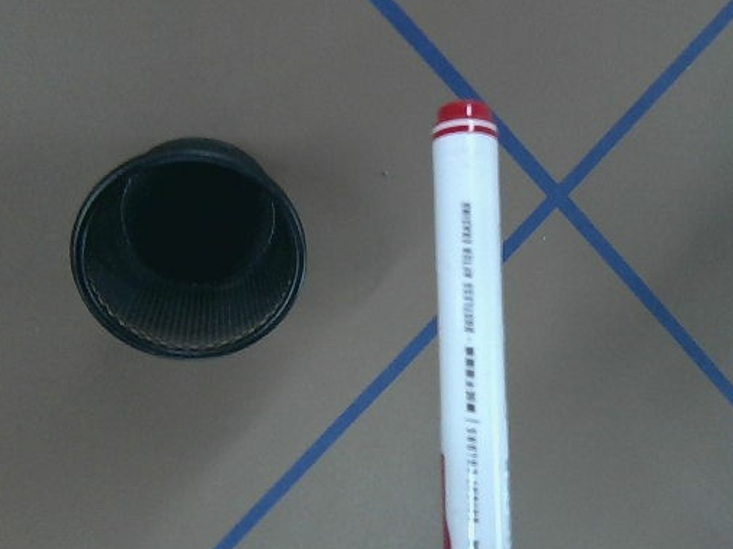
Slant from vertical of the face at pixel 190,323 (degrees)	0
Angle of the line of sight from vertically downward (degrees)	20
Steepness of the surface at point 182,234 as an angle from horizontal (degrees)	3
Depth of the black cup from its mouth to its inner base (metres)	0.098
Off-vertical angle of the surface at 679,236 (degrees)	90
